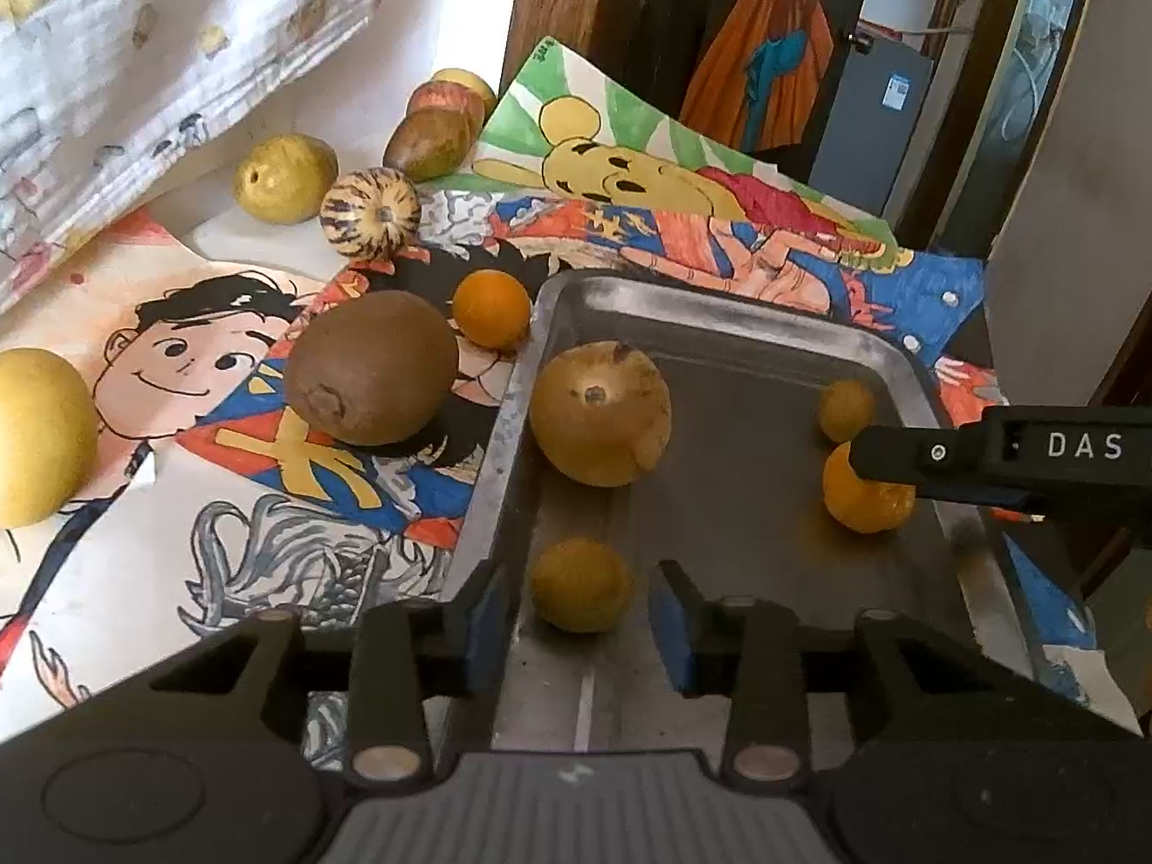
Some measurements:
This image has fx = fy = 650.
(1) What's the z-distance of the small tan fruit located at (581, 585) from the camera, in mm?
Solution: 173
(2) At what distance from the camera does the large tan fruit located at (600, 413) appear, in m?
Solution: 0.212
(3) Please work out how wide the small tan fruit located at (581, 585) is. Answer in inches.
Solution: 1.2
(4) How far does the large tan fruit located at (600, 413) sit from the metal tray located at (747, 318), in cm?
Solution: 15.5
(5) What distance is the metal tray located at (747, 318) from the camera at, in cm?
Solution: 33.3
